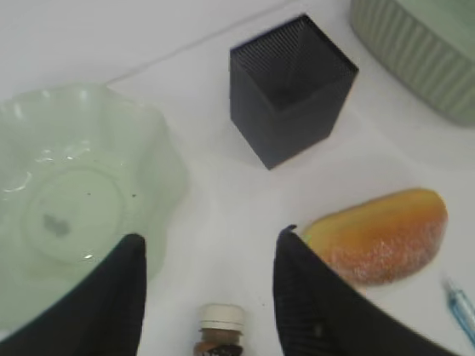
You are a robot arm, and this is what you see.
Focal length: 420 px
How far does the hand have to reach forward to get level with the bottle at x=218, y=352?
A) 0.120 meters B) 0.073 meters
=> A
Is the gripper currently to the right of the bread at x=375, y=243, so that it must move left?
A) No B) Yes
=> A
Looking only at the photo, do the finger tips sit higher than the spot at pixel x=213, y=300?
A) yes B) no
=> A
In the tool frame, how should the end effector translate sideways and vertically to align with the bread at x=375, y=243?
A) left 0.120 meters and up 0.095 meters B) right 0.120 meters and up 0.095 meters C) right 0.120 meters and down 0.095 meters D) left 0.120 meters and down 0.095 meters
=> C
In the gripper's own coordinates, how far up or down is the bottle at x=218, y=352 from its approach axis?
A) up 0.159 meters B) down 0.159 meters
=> B
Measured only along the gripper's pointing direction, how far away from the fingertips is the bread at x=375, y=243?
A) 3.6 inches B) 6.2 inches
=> B
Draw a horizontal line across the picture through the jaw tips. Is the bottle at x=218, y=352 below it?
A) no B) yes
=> B
